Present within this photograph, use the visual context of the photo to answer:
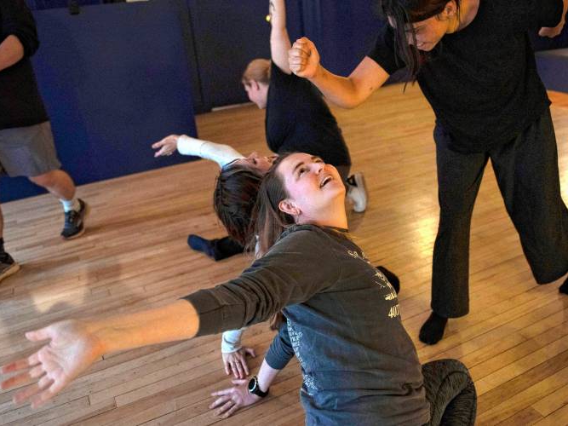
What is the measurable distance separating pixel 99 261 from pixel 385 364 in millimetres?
2056

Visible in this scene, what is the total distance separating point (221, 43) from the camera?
5.94 m

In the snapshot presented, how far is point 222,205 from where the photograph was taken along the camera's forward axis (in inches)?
57.5

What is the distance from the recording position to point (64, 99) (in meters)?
3.63

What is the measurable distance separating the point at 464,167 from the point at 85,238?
2.25 meters

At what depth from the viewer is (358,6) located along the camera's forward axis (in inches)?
250

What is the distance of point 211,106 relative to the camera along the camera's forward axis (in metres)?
6.13

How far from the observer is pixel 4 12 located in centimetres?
245

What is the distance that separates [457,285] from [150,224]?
6.36 ft

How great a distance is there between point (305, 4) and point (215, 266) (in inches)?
182

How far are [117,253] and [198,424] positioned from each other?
4.62 feet

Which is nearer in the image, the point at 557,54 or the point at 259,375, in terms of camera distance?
the point at 259,375

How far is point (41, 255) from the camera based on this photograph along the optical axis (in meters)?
2.81

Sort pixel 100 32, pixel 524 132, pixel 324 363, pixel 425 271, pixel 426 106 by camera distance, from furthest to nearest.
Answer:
pixel 426 106 → pixel 100 32 → pixel 425 271 → pixel 524 132 → pixel 324 363

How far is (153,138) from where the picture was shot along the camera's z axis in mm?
4010

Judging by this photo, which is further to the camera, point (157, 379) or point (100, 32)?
point (100, 32)

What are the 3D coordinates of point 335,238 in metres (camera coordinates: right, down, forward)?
(0.11, 0.06, 1.08)

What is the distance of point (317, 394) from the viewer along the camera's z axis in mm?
1075

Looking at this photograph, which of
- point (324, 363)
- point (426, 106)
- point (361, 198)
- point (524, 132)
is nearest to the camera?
point (324, 363)

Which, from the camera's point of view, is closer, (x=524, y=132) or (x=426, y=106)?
(x=524, y=132)

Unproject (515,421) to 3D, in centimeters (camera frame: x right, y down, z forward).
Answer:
(69, 62, 150)

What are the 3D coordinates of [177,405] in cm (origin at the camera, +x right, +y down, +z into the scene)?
(-36, 64, 168)

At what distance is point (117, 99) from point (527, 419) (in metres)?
3.38
